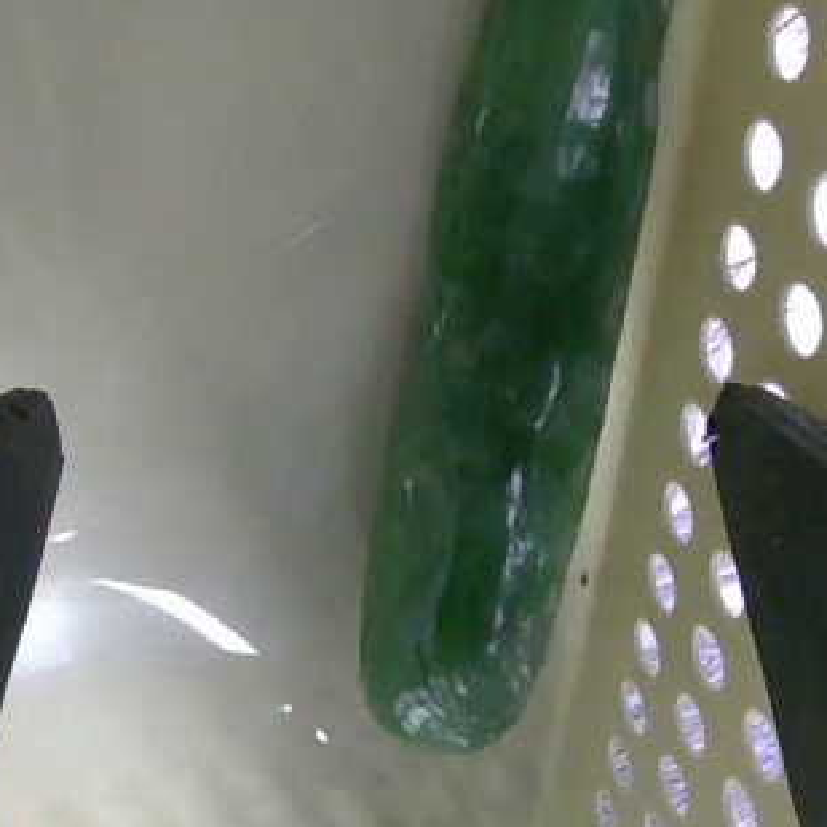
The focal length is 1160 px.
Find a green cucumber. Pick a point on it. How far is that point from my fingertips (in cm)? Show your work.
Where the fingertips would meet: at (382, 410), depth ~ 14.9 cm
Green cucumber: at (547, 159), depth ~ 14.8 cm
Ahead = object depth - fingertip depth = 14.8 - 14.9 = -0.1 cm
Right of the fingertips ~ 2.1 cm
Down from the fingertips ~ -3.2 cm
Total distance = sqrt(ahead**2 + right**2 + down**2) = sqrt((-0.1)**2 + 2.1**2 + (-3.2)**2) = 3.8 cm
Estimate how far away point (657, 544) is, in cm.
17.9
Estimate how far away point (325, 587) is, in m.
0.20
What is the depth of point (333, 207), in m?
0.16
